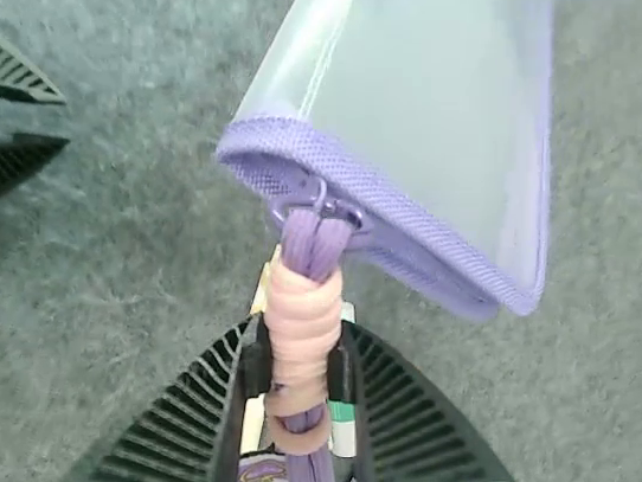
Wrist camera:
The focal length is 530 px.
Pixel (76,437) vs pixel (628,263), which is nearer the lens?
Pixel (76,437).

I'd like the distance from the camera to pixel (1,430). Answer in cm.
24.3 cm.

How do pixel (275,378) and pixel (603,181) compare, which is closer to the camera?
Pixel (275,378).

